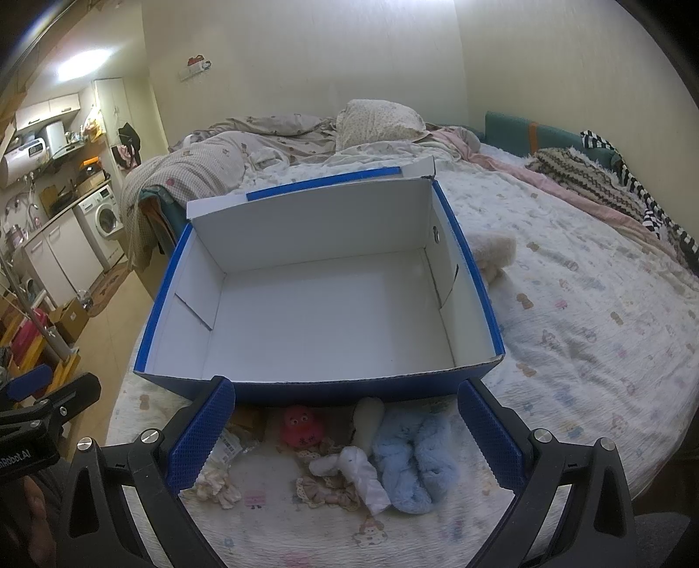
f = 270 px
### Give a pixel on a red plush, and its distance along the optical axis in centimetres. Answer in JSON.
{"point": [302, 426], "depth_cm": 23.1}

### depth of the surface at (295, 424)
Answer in centimetres. Answer in JSON.
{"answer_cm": 23.2}

### what is distance of the white cloth located at (358, 472) to the camera
Answer in centimetres. Answer in JSON.
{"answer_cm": 19.1}

